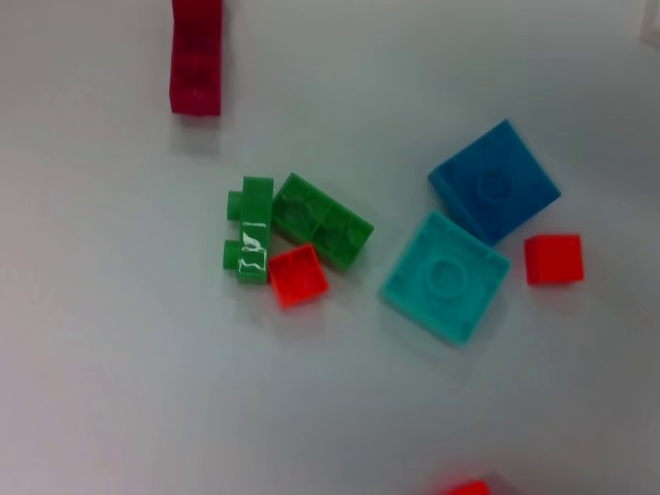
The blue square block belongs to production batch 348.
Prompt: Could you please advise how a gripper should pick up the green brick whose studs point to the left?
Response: Please grip it gently by its smooth sides, taking care not to knock the pieces close beside it.

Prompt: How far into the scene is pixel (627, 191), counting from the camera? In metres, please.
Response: 0.227 m.

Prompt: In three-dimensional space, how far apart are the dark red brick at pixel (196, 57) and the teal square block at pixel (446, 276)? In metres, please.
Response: 0.106 m.

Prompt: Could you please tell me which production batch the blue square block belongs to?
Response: The blue square block belongs to production batch 348.

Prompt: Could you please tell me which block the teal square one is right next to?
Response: The teal square block is right next to the blue square block.

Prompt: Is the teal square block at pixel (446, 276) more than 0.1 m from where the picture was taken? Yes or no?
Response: Yes.

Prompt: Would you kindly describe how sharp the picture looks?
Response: The picture looks rather soft and slightly blurry.

